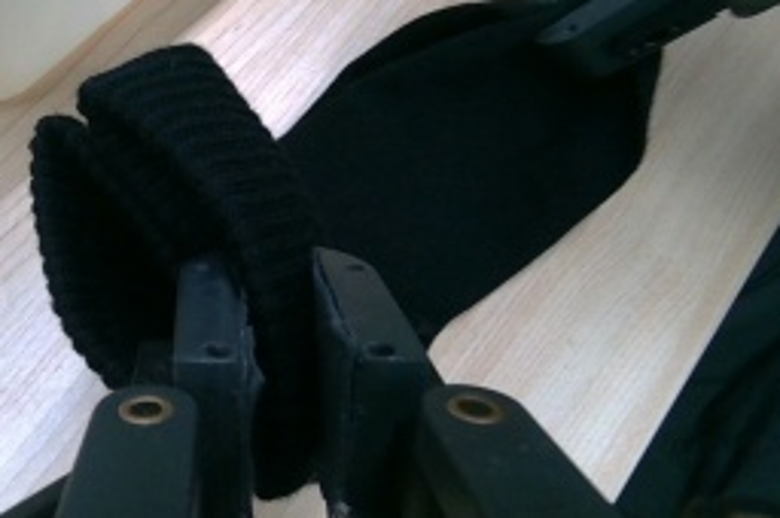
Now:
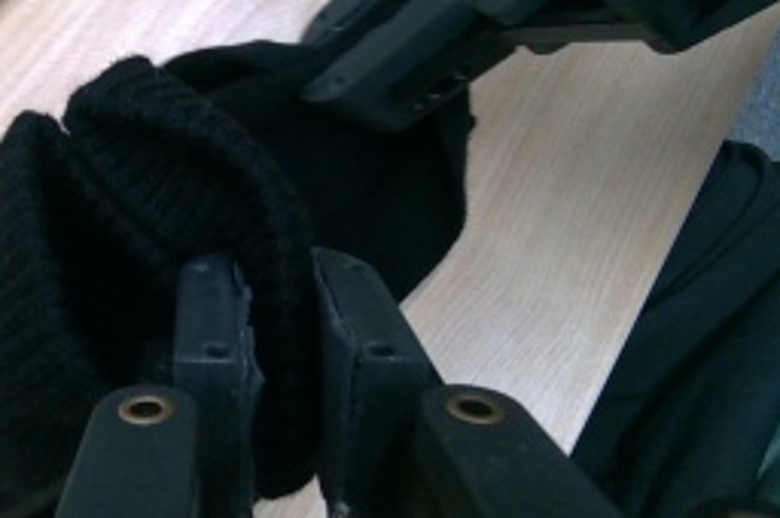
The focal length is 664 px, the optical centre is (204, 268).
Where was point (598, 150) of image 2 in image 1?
[716, 146]
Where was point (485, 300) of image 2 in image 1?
[620, 250]
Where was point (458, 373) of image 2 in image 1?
[596, 303]
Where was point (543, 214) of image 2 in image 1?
[669, 190]
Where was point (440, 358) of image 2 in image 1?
[581, 289]
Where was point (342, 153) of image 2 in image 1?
[532, 107]
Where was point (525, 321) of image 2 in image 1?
[652, 270]
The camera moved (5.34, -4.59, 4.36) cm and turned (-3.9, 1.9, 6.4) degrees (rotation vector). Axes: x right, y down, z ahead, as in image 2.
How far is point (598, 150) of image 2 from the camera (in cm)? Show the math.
Same point in image 1: (716, 146)
Lens distortion: small
With the camera's turn undone = (716, 146) rotated by (3.9, -1.9, -6.4) degrees = (671, 47)
Shift in y = 47 − 150 = -103 px
Pixels from centre = 47 − 268 = -221 px
Depth = (focal length × move down − pixels from centre × move ahead) ÷ shift = (664 × (-4.59) − (-221) × 4.36) ÷ (-103) = (-3047.76 − (-963.56)) ÷ (-103) = -2084.2 ÷ (-103) = 20.2 cm
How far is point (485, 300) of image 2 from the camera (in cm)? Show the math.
Same point in image 1: (620, 250)
Lens distortion: small
With the camera's turn undone = (620, 250) rotated by (3.9, -1.9, -6.4) degrees = (586, 161)
Shift in y = 161 − 300 = -139 px
Pixels from centre = 161 − 268 = -107 px
Depth = (focal length × move down − pixels from centre × move ahead) ÷ shift = (664 × (-4.59) − (-107) × 4.36) ÷ (-139) = (-3047.76 − (-466.52)) ÷ (-139) = -2581.24 ÷ (-139) = 18.6 cm
